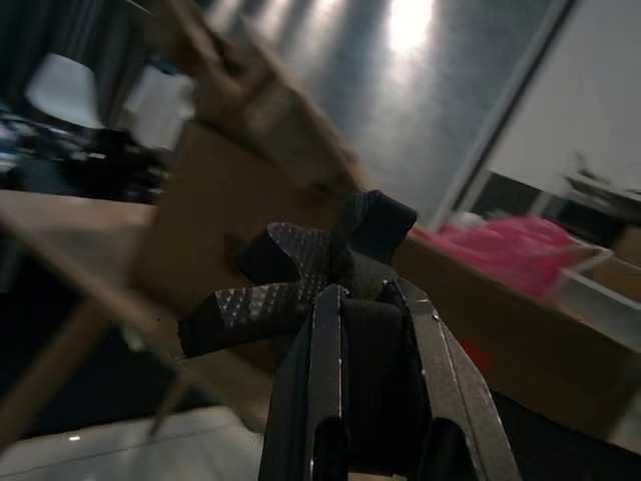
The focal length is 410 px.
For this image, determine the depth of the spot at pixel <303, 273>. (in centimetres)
12.5
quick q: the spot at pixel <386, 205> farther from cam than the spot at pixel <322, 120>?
No
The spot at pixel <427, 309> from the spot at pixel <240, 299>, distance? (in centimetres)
4.5
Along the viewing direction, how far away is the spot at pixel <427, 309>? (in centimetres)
8.9
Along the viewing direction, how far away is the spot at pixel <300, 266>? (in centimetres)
12.7
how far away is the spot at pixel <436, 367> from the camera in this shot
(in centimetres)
7.2
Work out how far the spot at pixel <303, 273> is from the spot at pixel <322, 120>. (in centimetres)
21.3
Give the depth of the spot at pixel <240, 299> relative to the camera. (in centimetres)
10.2
